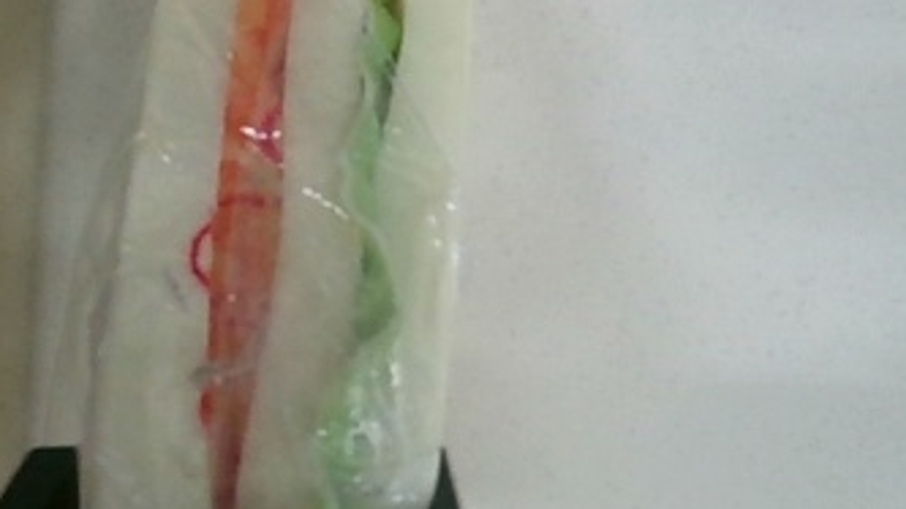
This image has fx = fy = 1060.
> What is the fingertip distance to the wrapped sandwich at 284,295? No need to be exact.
4 cm.
